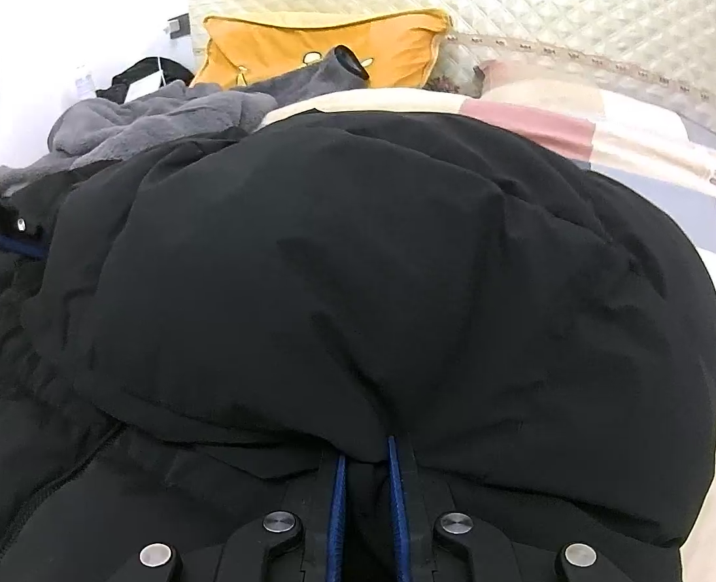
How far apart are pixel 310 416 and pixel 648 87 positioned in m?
0.959

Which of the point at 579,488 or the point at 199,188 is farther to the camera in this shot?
the point at 199,188

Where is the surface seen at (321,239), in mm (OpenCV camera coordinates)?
(-10, -14, 112)

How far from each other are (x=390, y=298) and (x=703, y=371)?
4.70 inches

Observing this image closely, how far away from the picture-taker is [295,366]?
0.345 ft

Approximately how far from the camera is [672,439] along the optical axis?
0.089 meters

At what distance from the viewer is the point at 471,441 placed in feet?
0.333

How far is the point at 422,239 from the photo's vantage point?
111 millimetres

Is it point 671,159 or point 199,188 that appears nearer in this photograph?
point 199,188

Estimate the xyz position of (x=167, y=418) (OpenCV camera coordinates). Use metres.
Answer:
(-0.067, 0.043, 0.125)

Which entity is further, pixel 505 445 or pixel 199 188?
pixel 199 188

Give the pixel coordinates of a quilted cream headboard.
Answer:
(597,4)

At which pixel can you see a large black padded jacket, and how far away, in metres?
(368, 272), 0.109 metres

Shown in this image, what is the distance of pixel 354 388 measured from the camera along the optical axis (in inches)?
4.11

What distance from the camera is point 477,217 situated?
0.370 ft

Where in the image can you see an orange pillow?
(319,48)

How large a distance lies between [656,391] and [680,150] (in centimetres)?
56.7

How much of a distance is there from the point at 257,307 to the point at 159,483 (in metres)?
0.070

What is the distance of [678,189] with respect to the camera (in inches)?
14.00

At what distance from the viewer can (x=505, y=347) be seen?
105mm
